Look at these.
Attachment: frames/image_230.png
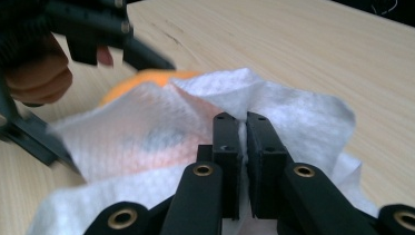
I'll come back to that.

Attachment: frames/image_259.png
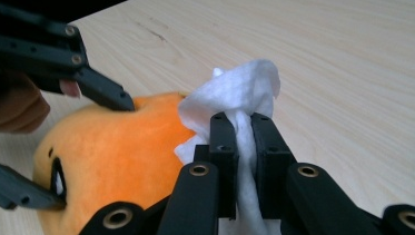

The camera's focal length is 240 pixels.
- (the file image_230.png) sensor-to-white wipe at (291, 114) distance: 11.7 cm
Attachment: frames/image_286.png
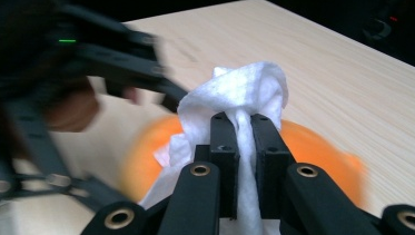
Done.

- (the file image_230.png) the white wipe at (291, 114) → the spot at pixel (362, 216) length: 7.1 cm
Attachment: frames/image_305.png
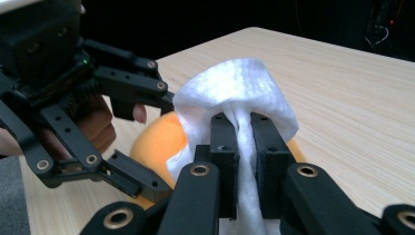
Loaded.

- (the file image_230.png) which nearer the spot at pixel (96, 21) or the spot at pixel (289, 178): the spot at pixel (289, 178)
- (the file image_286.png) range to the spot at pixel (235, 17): 54.6 cm
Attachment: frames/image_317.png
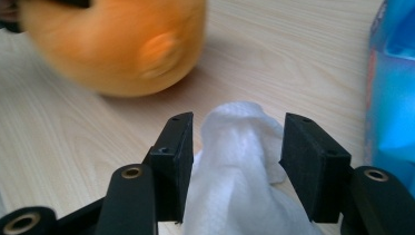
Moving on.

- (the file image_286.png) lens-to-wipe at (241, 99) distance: 9.9 cm
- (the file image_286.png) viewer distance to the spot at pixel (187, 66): 38.5 cm
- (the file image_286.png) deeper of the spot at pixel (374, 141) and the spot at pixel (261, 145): the spot at pixel (374, 141)
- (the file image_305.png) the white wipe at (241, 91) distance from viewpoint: 9.6 cm
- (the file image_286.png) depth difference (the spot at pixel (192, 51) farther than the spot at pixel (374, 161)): 15.7 cm
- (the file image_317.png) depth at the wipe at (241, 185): 12.8 cm
